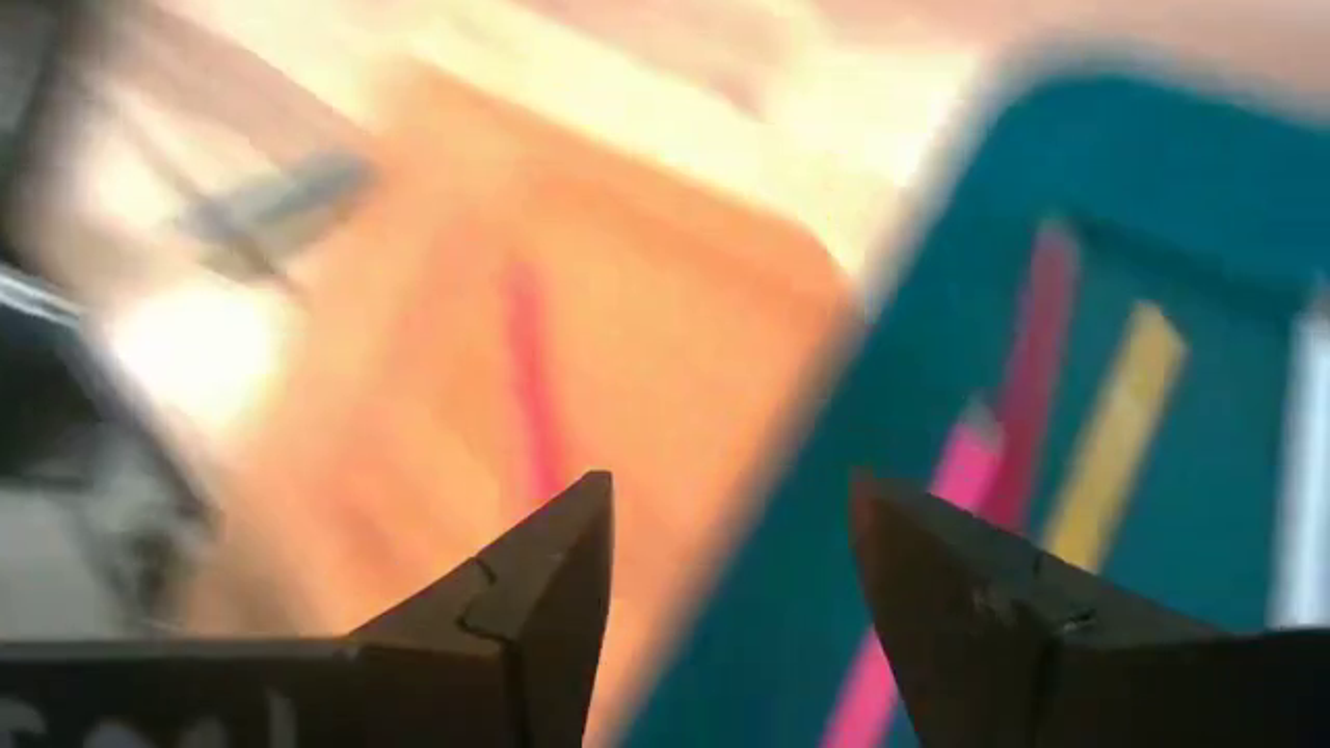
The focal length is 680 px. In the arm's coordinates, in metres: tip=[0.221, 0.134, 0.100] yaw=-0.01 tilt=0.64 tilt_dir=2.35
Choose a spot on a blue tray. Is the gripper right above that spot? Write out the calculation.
Blue tray: pixel (977, 312)
Where the gripper would land: (874, 461)
Offset right in the image: about 0.032 m
Offset up in the image: about 0.045 m
Image right, in the arm's axes = (cos(yaw), sin(yaw)) = (cos(-0.01), sin(-0.01)) = (1.000, -0.010)
Image up, in the arm's axes = (-sin(yaw), cos(yaw)) = (0.010, 1.000)
Move = offset right * image right + offset up * image up = 0.032 * (1.000, -0.010) + 0.045 * (0.010, 1.000) = (0.032, 0.045) m
New position = tip + move = (0.221, 0.134) + (0.032, 0.045) = (0.253, 0.179) m
Length of the move = sqrt(0.032^2 + 0.045^2) = 0.055 m
Lined up (within 0.02 m)? 0.055 >= 0.02, so no
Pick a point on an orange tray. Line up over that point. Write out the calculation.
Orange tray: pixel (418, 312)
Where the gripper would land: (874, 461)
Offset right in the image: about -0.211 m
Offset up in the image: about 0.065 m
Image right, in the arm's axes = (cos(yaw), sin(yaw)) = (cos(-0.01), sin(-0.01)) = (1.000, -0.010)
Image up, in the arm's axes = (-sin(yaw), cos(yaw)) = (0.010, 1.000)
Move = offset right * image right + offset up * image up = -0.211 * (1.000, -0.010) + 0.065 * (0.010, 1.000) = (-0.210, 0.067) m
New position = tip + move = (0.221, 0.134) + (-0.210, 0.067) = (0.011, 0.201) m
Length of the move = sqrt((-0.210)^2 + 0.067^2) = 0.220 m
Lined up to begin with (within 0.02 m)? 0.220 >= 0.02, so no
